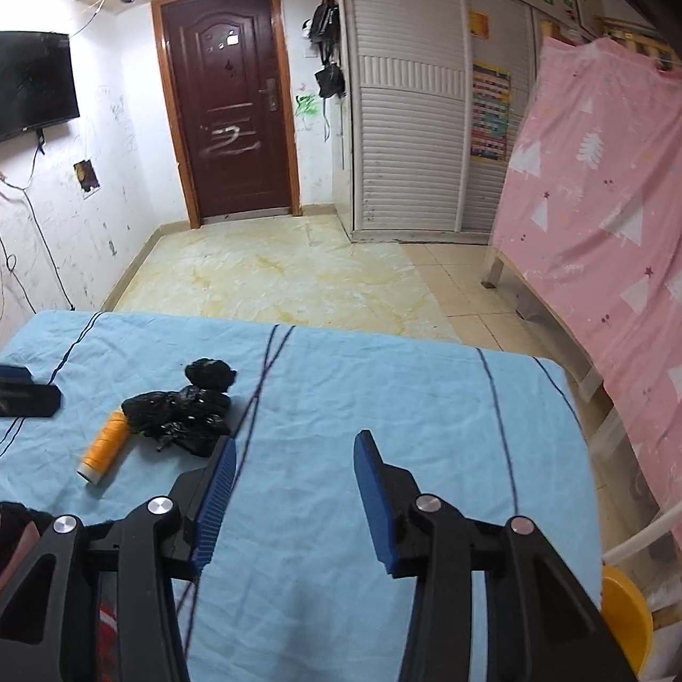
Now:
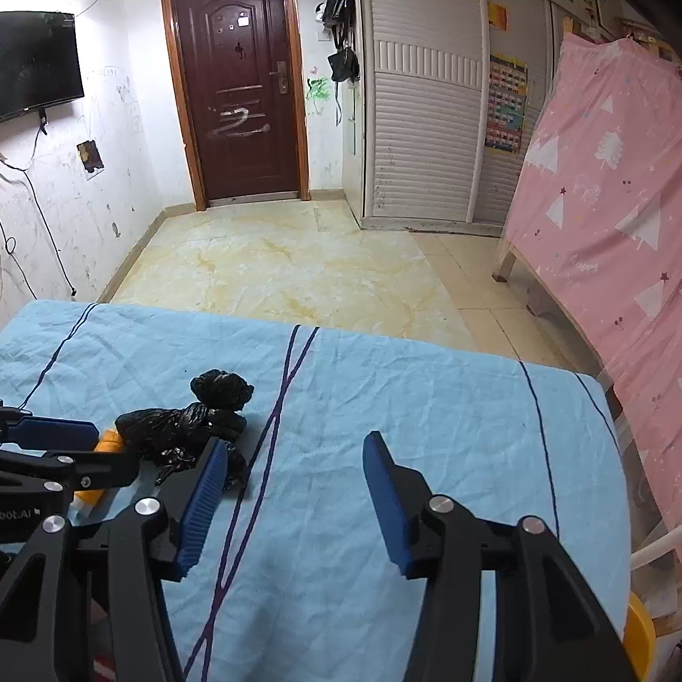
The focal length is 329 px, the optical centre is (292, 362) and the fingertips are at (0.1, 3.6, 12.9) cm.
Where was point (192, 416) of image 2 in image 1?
[186, 395]
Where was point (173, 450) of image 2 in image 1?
[170, 423]
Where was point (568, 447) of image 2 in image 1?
[524, 420]
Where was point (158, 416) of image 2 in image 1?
[158, 397]
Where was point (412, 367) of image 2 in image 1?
[375, 355]
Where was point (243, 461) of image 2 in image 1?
[228, 431]
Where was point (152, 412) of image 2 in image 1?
[152, 394]
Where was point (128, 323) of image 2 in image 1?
[130, 327]
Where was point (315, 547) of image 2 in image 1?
[288, 502]
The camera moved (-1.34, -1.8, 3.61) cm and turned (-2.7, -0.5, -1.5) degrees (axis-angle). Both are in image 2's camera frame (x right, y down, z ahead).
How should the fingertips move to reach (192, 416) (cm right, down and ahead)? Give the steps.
Same point in image 1: (186, 395)
Lens distortion: small
Corrected for the turn = (186, 395) rotated by (2.7, 0.5, 1.5) degrees = (189, 377)
Shift in y = 377 - 416 = -39 px
Pixels from centre = 377 - 362 = 15 px
Depth = (focal length * move down - pixels from centre * move ahead) / shift = (329 * (-1.8) - 15 * 3.61) / (-39) = (-592.2 - 54.15) / (-39) = -646.35 / (-39) = 16.6 cm
Right of the camera ~ -5.2 cm
Down from the camera ~ 2.8 cm
Offset = (right, down, depth) - fingertips = (-5.2, 2.8, 16.6) - (0.1, 3.6, 12.9) = (-5.3, -0.8, 3.7) cm
Is that point where the fingertips would close? no
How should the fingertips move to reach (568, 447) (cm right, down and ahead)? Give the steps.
Same point in image 1: (524, 420)
Lens distortion: too large to triangulate
Depth ~ 14.6 cm
Right of the camera ~ 17.4 cm
Down from the camera ~ 5.4 cm
Offset = (right, down, depth) - fingertips = (17.4, 5.4, 14.6) - (0.1, 3.6, 12.9) = (17.3, 1.8, 1.7) cm
Is that point where the fingertips would close? no
